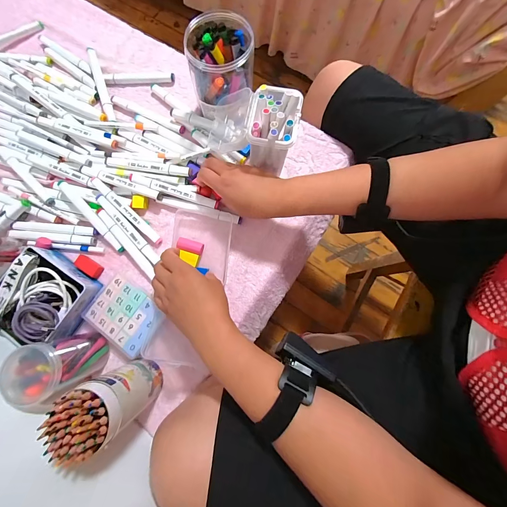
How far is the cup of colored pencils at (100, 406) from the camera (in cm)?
33.0
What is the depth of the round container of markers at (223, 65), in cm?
43.4
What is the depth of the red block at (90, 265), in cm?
46.0
